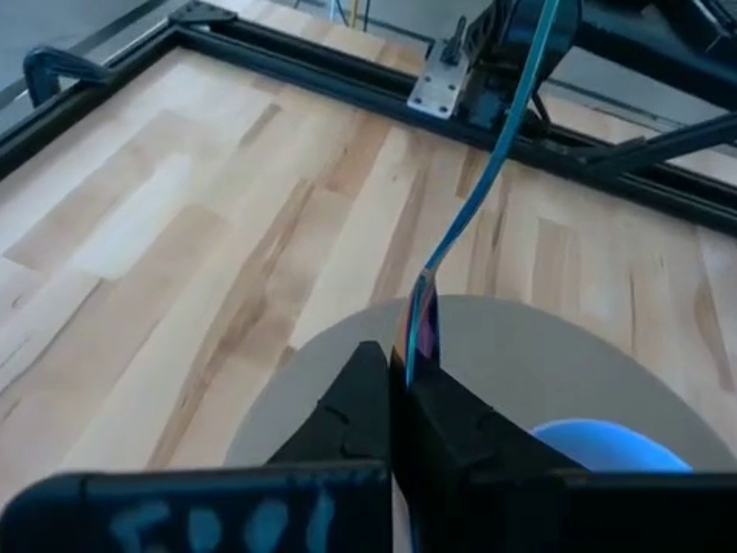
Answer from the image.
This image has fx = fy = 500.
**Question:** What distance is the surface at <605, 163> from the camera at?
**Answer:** around 56.2 cm

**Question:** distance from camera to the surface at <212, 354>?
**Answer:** around 34.9 cm

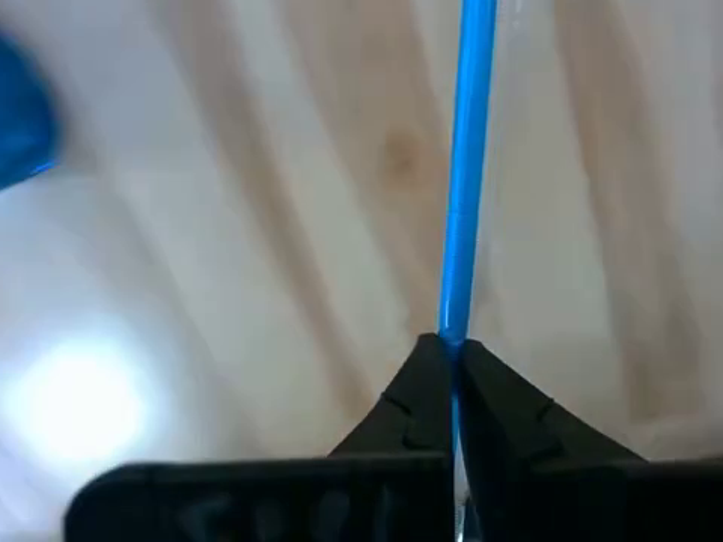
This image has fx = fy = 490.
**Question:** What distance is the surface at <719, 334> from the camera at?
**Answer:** around 21.6 cm

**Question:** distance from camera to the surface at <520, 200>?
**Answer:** around 20.6 cm

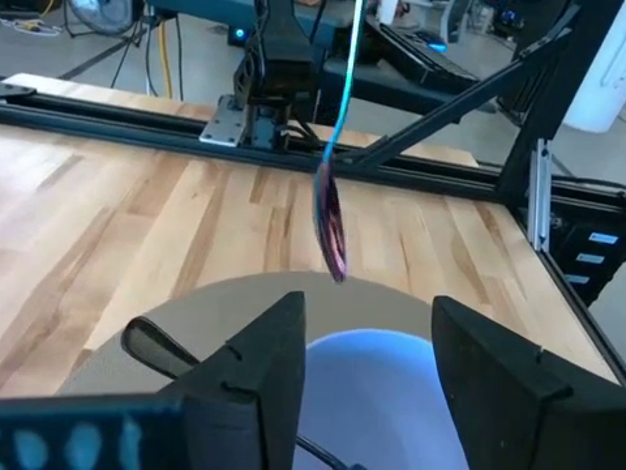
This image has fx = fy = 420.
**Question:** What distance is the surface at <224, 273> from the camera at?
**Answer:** around 41.6 cm

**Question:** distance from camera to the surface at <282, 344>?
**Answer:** around 7.5 cm

